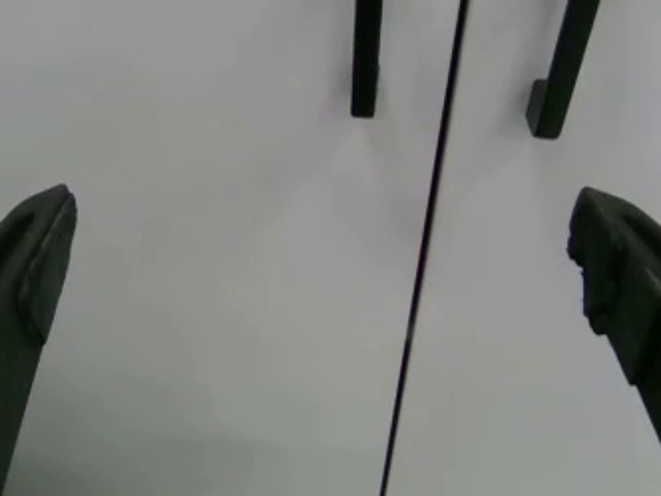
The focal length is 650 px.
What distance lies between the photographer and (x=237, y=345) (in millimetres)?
428

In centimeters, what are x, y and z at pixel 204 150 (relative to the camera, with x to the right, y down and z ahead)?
(-6.7, -5.1, 33.9)

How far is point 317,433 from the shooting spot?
47.3cm

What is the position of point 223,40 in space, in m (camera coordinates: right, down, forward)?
(-0.050, -0.098, 0.302)

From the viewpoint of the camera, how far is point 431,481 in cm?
48.8

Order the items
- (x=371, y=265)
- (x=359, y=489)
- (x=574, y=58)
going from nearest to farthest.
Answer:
1. (x=574, y=58)
2. (x=371, y=265)
3. (x=359, y=489)

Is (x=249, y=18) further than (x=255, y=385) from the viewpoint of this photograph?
No

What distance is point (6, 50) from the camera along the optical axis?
324 millimetres

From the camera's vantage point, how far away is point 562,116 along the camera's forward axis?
0.28 meters

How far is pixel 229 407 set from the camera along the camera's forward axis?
18.43 inches

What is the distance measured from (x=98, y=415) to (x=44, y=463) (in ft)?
0.34

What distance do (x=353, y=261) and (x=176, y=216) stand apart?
0.10 metres

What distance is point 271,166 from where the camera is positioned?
33.9 cm

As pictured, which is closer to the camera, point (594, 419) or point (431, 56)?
point (431, 56)

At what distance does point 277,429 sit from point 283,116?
251 mm

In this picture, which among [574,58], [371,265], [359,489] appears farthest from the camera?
[359,489]

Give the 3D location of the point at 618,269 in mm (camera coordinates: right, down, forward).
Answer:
(48, 4, 114)

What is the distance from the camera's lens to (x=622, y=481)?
0.46m

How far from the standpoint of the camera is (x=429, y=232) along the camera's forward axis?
354 mm

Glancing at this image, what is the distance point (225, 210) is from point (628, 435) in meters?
0.29

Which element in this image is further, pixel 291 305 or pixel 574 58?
pixel 291 305

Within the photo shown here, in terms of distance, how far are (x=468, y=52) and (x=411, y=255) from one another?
0.12 metres

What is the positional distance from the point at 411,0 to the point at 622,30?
8.8cm
